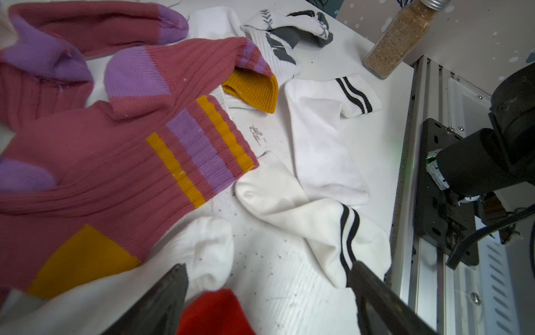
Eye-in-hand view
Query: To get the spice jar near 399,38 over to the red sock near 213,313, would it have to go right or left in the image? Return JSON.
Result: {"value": "left"}
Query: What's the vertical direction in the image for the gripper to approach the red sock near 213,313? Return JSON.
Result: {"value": "down"}
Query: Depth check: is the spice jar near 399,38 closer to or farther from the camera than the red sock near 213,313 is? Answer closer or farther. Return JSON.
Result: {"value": "farther"}
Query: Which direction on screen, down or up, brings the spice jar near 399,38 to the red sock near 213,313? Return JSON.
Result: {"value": "down"}
